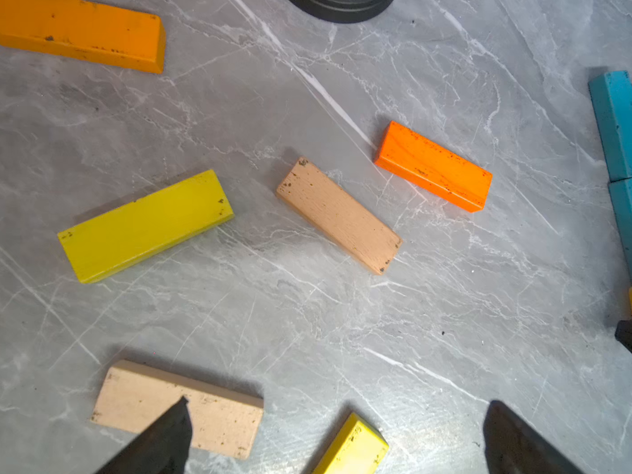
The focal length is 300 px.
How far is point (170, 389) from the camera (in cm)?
17.2
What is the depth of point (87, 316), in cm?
17.8
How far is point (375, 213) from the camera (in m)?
0.223
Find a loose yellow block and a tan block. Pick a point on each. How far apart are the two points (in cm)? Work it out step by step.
Loose yellow block: at (337, 467), depth ≈ 18.9 cm
Tan block: at (223, 416), depth ≈ 17.7 cm
Gap in the image plane ≈ 7.6 cm
Depth gap = 18.9 - 17.7 = 1.2 cm
Straight-line distance = √(gap in the image plane² + depth gap²) = √(7.6² + 1.2²) = 7.7 cm
